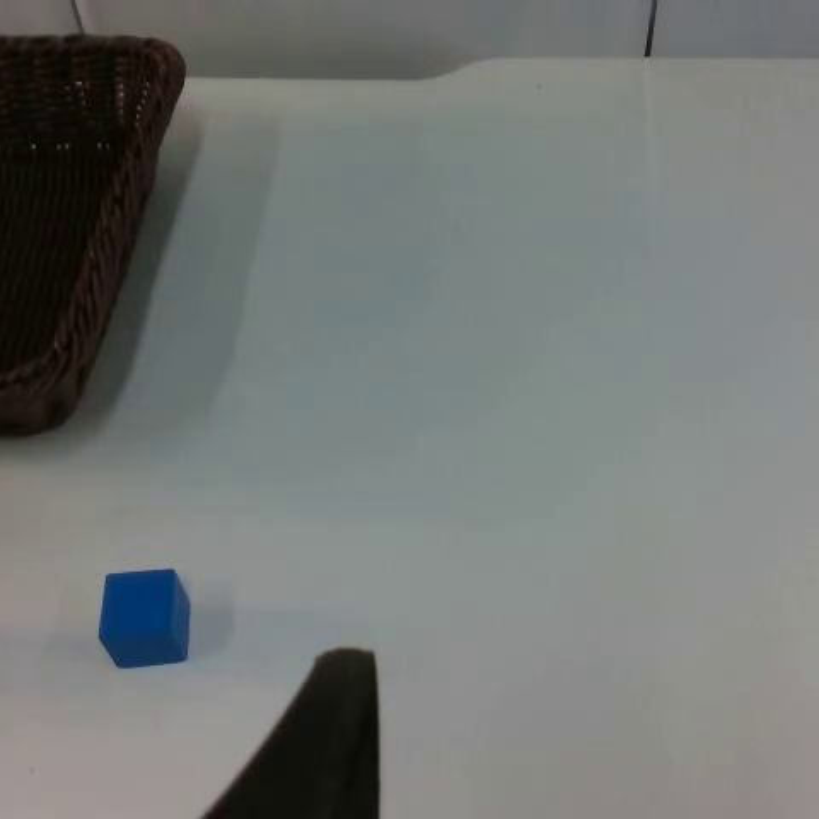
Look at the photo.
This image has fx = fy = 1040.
> What's the grasp width for the small blue block (meters)? Answer in JSON.
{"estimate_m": 0.038}
> What's the camera's distance to the small blue block (meters)? Answer in JSON.
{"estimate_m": 0.416}
